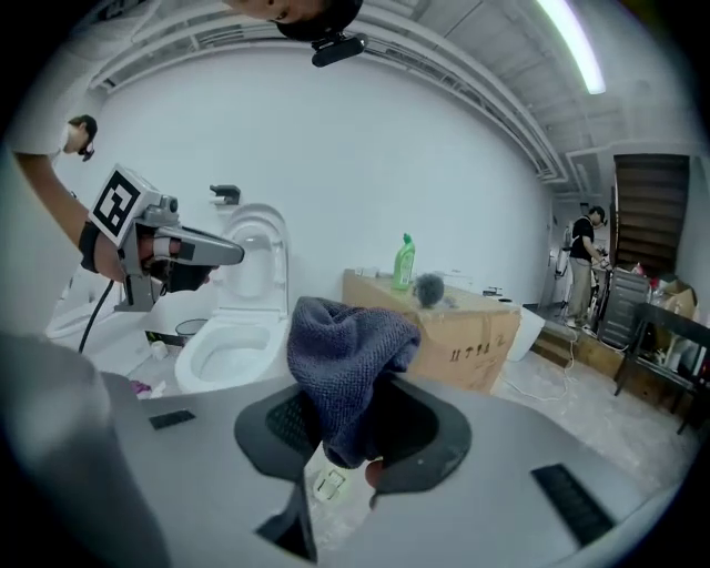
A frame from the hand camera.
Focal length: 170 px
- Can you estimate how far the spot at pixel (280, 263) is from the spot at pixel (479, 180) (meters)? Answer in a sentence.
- The segment joining the spot at pixel (479, 180) and the spot at pixel (280, 263) has a length of 1.857 m.
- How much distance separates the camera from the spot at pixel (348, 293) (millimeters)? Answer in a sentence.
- Along the camera's viewing axis, the spot at pixel (348, 293) is 918 mm out.
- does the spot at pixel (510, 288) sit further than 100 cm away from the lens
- Yep
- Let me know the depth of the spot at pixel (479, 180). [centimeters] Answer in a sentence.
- The distance between the lens and the spot at pixel (479, 180) is 123.0 cm.
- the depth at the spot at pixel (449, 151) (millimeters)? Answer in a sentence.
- The spot at pixel (449, 151) has a depth from the camera of 1097 mm.
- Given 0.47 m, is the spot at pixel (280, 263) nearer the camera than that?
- Nope
